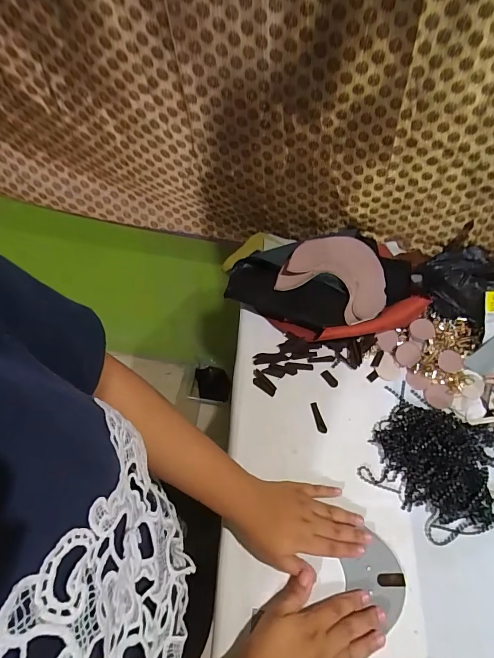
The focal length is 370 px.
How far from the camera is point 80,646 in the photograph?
166 mm

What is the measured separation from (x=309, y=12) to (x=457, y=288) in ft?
1.329

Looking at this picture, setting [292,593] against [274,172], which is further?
[274,172]

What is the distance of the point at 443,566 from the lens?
0.414m

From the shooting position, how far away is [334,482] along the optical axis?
45.4cm

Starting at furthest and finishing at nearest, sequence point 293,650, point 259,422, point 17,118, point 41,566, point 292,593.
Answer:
point 17,118, point 259,422, point 292,593, point 293,650, point 41,566

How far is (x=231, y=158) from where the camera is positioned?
601 mm

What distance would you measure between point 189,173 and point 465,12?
1.395 ft

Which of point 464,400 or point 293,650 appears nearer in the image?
point 293,650

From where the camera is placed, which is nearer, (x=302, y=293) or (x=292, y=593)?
(x=292, y=593)

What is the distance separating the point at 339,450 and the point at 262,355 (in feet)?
0.545

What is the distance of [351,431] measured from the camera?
1.600 ft

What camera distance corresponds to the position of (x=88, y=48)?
0.508m

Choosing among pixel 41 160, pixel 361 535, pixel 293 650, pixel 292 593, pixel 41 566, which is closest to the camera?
pixel 41 566

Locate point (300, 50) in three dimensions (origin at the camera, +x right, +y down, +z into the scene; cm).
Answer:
(6.7, -35.0, 45.9)

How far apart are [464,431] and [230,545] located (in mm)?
323

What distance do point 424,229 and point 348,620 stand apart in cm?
59.4

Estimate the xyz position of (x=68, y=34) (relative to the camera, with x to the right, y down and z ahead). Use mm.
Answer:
(-244, -402, 499)

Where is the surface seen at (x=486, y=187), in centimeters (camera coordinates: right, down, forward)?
(36.8, -21.8, 56.2)

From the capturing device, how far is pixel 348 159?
1.858 feet

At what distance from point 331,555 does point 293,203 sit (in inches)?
20.96

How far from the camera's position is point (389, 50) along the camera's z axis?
1.420 ft

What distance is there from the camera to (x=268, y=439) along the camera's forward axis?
47.8 centimetres
